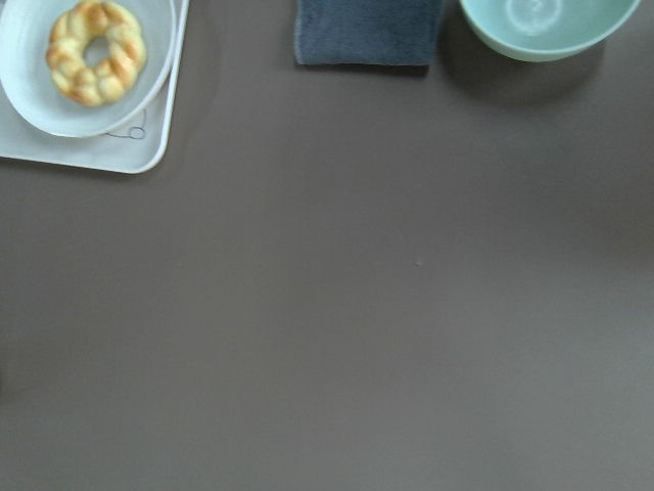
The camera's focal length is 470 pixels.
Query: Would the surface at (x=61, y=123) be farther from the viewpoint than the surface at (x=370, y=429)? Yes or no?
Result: yes
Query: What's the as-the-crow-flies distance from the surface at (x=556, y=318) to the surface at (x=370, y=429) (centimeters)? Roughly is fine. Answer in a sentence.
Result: Between the surface at (x=556, y=318) and the surface at (x=370, y=429), the distance is 18 centimetres.
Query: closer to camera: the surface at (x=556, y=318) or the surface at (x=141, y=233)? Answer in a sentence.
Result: Measured from the camera, the closer of the surface at (x=556, y=318) and the surface at (x=141, y=233) is the surface at (x=556, y=318).
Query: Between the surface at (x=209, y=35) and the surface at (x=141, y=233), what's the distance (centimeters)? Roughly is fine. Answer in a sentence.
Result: The straight-line distance between the surface at (x=209, y=35) and the surface at (x=141, y=233) is 21 centimetres.
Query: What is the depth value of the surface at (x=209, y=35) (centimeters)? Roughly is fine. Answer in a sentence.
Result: Along the camera's viewing axis, the surface at (x=209, y=35) is 46 centimetres out.
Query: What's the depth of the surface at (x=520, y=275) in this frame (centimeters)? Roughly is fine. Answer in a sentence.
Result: The surface at (x=520, y=275) lies at roughly 39 centimetres from the camera.
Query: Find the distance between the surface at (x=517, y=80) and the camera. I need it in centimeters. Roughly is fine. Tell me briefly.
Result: The surface at (x=517, y=80) is at a depth of 40 centimetres.
